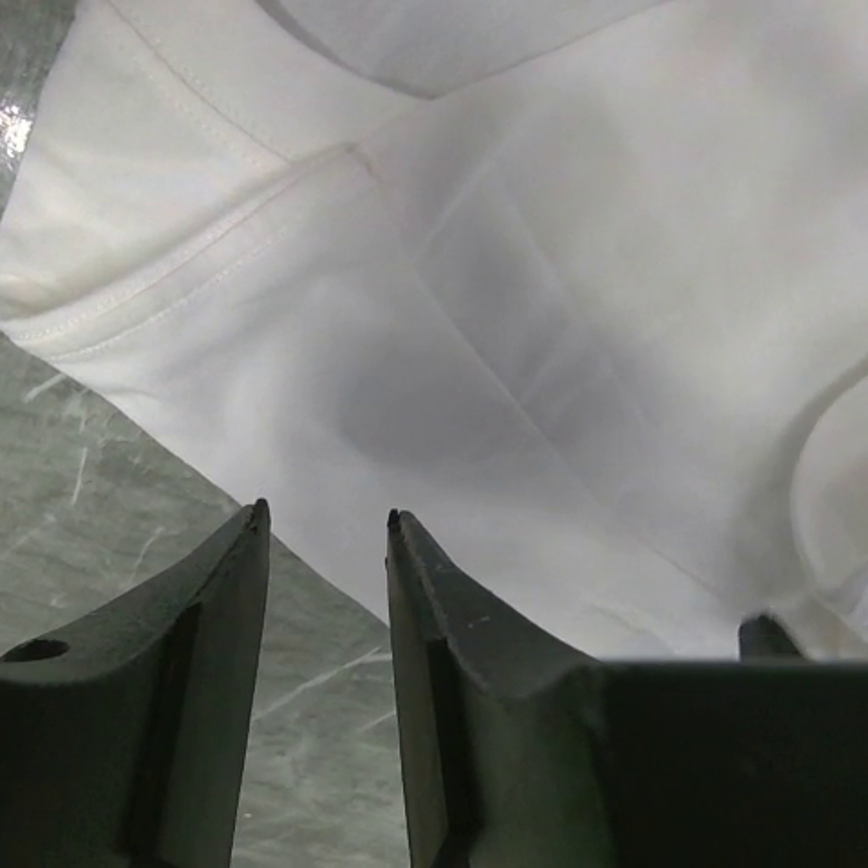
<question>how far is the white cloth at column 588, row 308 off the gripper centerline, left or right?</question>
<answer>0.062 meters right.</answer>
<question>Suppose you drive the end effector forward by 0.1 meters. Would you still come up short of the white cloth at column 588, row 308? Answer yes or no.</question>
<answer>No.</answer>
